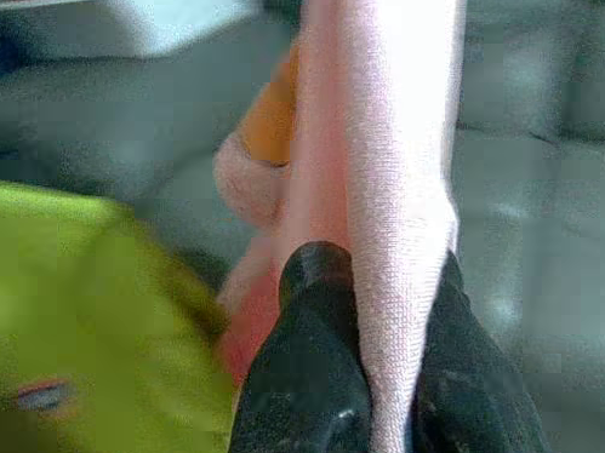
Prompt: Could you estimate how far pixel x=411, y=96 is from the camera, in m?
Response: roughly 0.066 metres

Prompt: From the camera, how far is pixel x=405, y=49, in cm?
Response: roughly 6.8 centimetres

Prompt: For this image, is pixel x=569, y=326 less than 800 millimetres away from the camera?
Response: yep

